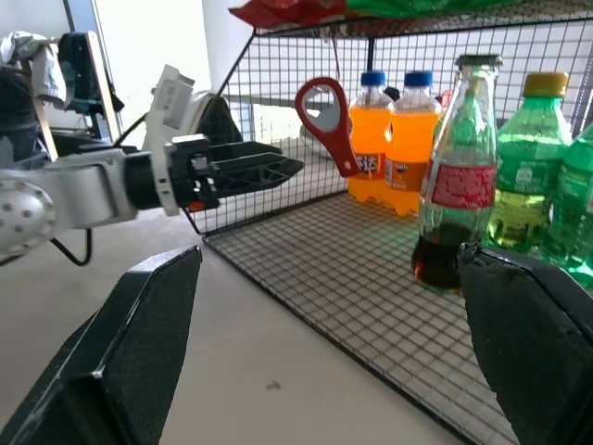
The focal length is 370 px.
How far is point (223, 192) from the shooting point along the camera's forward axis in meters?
0.310

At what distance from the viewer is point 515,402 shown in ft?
0.237

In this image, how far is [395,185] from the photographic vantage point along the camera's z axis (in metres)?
0.420

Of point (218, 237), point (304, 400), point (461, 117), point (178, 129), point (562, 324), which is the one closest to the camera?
point (562, 324)

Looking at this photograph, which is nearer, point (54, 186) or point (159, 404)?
point (159, 404)

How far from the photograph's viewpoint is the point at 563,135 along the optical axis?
294mm

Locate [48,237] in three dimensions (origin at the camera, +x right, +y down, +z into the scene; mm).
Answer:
(-173, 12, 262)

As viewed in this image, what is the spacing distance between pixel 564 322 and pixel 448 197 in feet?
0.743

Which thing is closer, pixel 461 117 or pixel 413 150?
pixel 461 117

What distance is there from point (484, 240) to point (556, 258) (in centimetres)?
5.9

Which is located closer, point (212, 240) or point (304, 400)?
point (304, 400)

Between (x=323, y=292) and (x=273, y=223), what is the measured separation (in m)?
0.149

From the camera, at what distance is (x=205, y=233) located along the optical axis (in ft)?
1.339

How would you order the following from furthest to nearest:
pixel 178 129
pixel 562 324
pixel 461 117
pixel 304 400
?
1. pixel 178 129
2. pixel 461 117
3. pixel 304 400
4. pixel 562 324

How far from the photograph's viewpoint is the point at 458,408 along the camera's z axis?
0.204 m

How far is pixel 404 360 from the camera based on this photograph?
23.8 cm

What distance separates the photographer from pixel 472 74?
0.256 meters

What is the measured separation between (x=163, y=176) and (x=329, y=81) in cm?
16.1

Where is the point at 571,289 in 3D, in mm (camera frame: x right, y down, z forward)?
(52, 13, 66)

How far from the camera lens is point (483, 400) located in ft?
0.681

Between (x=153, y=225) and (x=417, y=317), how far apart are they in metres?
0.328

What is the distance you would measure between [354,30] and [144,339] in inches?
12.78

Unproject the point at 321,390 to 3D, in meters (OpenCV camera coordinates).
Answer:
(0.020, 0.102, 0.219)
